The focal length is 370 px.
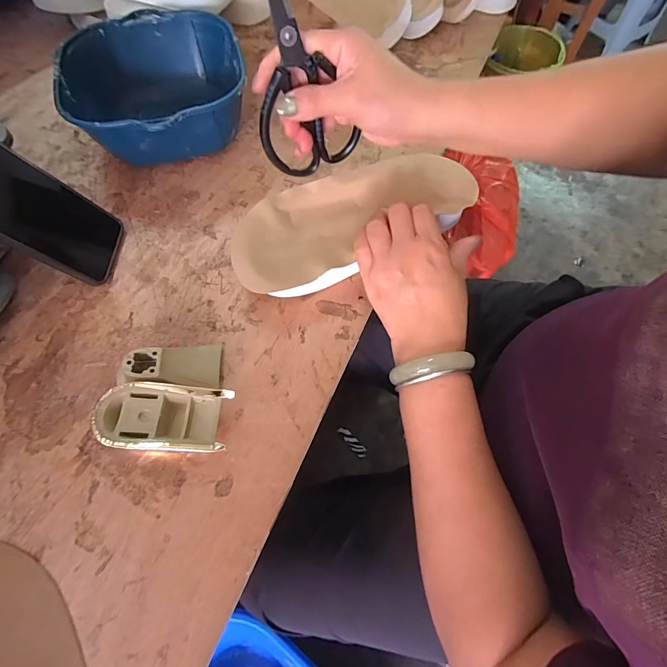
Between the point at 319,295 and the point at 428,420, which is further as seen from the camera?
the point at 319,295

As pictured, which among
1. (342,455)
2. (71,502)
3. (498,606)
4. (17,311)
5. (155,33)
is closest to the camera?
(498,606)

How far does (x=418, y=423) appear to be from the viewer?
28.5 cm

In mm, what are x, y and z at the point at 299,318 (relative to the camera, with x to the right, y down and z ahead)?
(-31, -14, 340)

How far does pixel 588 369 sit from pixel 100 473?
369 mm

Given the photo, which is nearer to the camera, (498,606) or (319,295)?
(498,606)

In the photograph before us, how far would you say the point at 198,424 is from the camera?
0.280 meters

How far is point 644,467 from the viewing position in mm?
166

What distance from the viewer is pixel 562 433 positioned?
0.797 feet

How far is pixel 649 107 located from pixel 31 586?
21.91 inches

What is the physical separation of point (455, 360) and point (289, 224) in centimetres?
20.0

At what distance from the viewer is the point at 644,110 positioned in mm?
275

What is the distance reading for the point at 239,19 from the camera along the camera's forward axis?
0.542m

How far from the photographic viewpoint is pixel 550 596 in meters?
0.242

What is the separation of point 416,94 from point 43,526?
0.424 meters

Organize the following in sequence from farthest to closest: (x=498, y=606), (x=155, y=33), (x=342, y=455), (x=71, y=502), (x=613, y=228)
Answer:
(x=613, y=228) → (x=342, y=455) → (x=155, y=33) → (x=71, y=502) → (x=498, y=606)

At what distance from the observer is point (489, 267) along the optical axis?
3.433ft

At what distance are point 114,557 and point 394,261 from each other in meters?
0.301

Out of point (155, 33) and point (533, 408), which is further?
point (155, 33)

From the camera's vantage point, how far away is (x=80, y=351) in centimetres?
32.6

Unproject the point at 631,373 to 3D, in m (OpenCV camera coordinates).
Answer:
(0.149, 0.020, 0.184)

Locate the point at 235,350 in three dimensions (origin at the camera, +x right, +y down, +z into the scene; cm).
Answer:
(-8.7, 1.5, 32.7)

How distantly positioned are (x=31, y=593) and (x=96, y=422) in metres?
0.117
